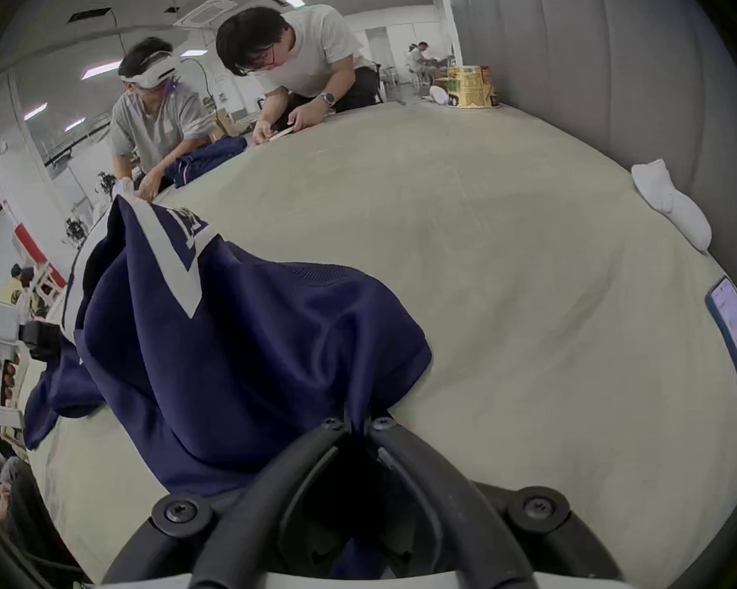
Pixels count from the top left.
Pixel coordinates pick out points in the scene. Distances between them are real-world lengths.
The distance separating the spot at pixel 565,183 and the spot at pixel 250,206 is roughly 36.3 cm.
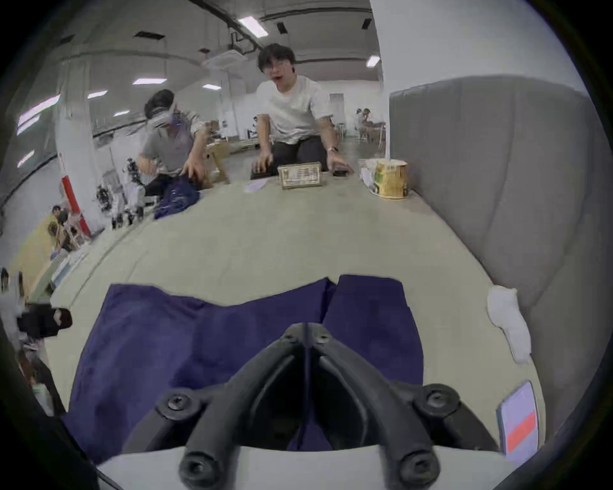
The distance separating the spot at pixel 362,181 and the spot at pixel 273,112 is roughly 76.4 cm.
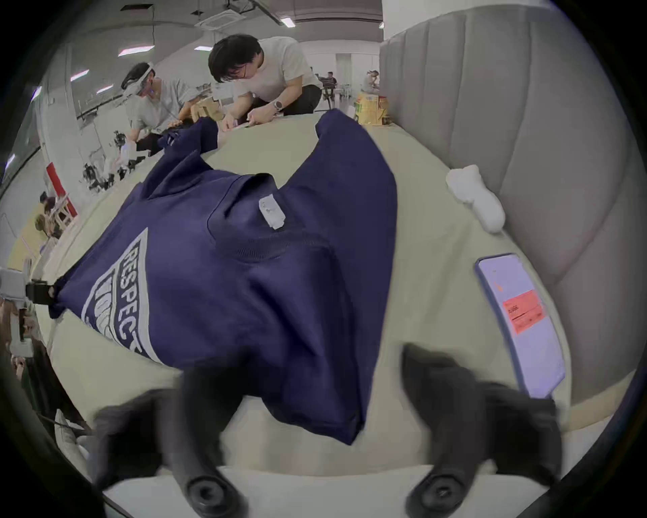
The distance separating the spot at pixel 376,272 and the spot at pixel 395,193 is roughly 12.7 cm.
